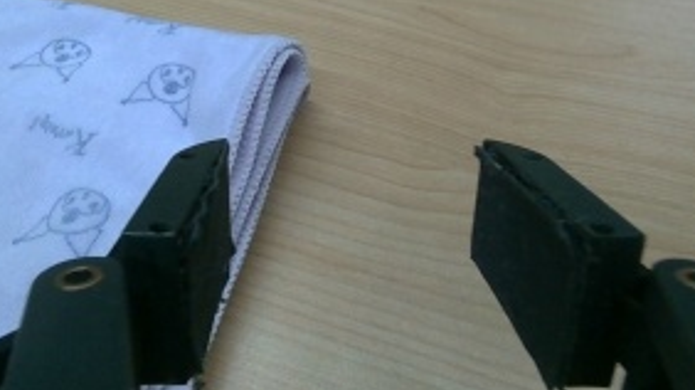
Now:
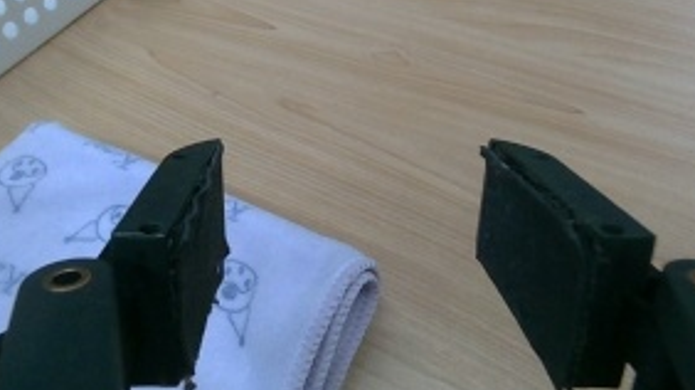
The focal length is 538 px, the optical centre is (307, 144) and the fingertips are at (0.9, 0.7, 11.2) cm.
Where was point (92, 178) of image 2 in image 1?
[32, 19]
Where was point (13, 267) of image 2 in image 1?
out of view
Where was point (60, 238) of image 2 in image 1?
[6, 67]
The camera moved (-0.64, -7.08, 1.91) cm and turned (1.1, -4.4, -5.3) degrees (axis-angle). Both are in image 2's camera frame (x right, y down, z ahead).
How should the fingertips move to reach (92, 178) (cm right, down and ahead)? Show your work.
Match in image 1: (32, 19)
Lens distortion: small
With the camera's turn undone = (32, 19) rotated by (-1.1, 4.4, 5.3) degrees = (95, 12)
Disparity in y = 12 - 178 = -166 px
Pixels from centre = 12 - 144 = -132 px
Depth = (focal length * move down - pixels from centre * move ahead) / disparity = (538 * (-7.08) - (-132) * 1.91) / (-166) = (-3809.04 - (-252.12)) / (-166) = -3556.92 / (-166) = 21.4 cm
Right of the camera = (x - centre x) * depth / focal length = (92 - 307) * 21.4 / 538 = -8.6 cm
Down from the camera = (y - centre y) * depth / focal length = (178 - 144) * 21.4 / 538 = 1.4 cm
From the fingertips = (right, down, depth) - fingertips = (-8.6, 1.4, 21.4) - (0.9, 0.7, 11.2) = (-9.5, 0.7, 10.2) cm
If I closed now, would that point be between the fingertips? no
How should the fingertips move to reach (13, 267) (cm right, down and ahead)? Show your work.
Match in image 1: out of view, so can't triangulate
Estimated depth ≈ 18.8 cm
Right of the camera = (x - centre x) * depth / focal length = (13 - 307) * 18.8 / 538 = -10.3 cm
Down from the camera = (y - centre y) * depth / focal length = (267 - 144) * 18.8 / 538 = 4.3 cm
From the fingertips = (right, down, depth) - fingertips = (-10.3, 4.3, 18.8) - (0.9, 0.7, 11.2) = (-11.2, 3.6, 7.6) cm
If I closed now, would that point be between the fingertips? no
